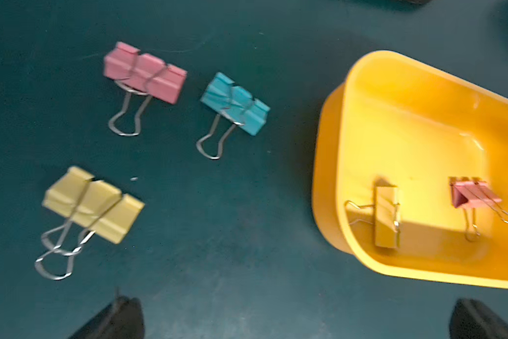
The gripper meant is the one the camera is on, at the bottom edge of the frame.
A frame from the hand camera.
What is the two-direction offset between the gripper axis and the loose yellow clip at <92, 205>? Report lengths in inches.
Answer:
left: 5.1 in; down: 1.8 in
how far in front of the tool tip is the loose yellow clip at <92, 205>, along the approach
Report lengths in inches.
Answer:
4.1 in
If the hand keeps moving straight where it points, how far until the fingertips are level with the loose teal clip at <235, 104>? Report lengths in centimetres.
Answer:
17.6 cm
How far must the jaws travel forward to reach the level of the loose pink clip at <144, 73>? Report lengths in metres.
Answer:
0.168 m
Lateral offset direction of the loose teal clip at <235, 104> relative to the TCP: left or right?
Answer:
left
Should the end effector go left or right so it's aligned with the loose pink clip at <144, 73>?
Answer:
left
